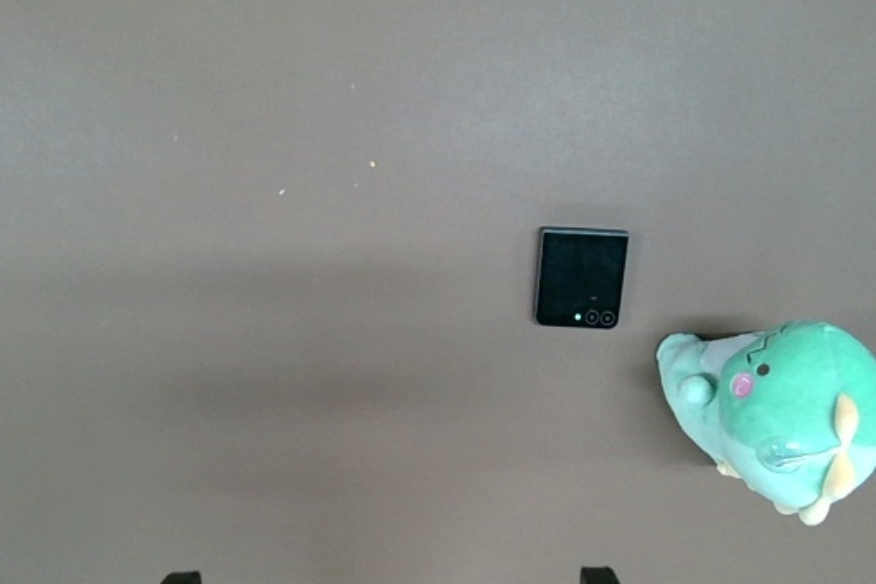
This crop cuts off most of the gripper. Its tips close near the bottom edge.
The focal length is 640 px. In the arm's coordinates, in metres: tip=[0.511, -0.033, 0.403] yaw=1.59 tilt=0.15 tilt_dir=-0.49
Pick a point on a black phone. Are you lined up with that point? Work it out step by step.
Black phone: at (579, 277)
Going straight down, the gripper lands at: (450, 305)
Offset right in the picture ≈ 0.109 m
Offset up in the picture ≈ 0.024 m
Picture right, in the arm's axes = (cos(yaw), sin(yaw)) = (cos(1.59), sin(1.59)) = (-0.019, 1.000)
Picture up, in the arm's axes = (-sin(yaw), cos(yaw)) = (-1.000, -0.019)
Move = offset right × picture right + offset up × picture up = 0.109 × (-0.019, 1.000) + 0.024 × (-1.000, -0.019) = (-0.026, 0.109) m
Goal = tip + move = (0.511, -0.033) + (-0.026, 0.109) = (0.485, 0.076) m
Length of the move = √((-0.026)² + 0.109²) = 0.112 m
Lined up (within 0.02 m)? 0.112 ≥ 0.02, so no
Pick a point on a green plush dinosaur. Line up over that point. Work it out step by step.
Green plush dinosaur: at (786, 414)
Going straight down, the gripper lands at: (450, 305)
Offset right in the picture ≈ 0.215 m
Offset up in the picture ≈ -0.041 m
Picture right, in the arm's axes = (cos(yaw), sin(yaw)) = (cos(1.59), sin(1.59)) = (-0.019, 1.000)
Picture up, in the arm's axes = (-sin(yaw), cos(yaw)) = (-1.000, -0.019)
Move = offset right × picture right + offset up × picture up = 0.215 × (-0.019, 1.000) + (-0.041) × (-1.000, -0.019) = (0.037, 0.216) m
Goal = tip + move = (0.511, -0.033) + (0.037, 0.216) = (0.548, 0.183) m
Length of the move = √(0.037² + 0.216²) = 0.219 m
Already lined up (within 0.02 m)? 0.219 ≥ 0.02, so no
